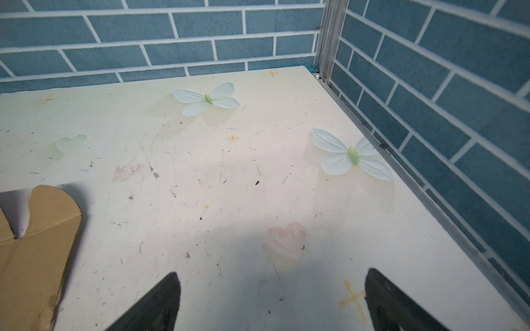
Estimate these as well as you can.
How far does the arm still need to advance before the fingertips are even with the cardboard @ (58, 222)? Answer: The cardboard @ (58, 222): 7.7 cm.
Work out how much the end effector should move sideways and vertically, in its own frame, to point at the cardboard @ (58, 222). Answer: You'd move 19.7 cm left and 2.9 cm down.
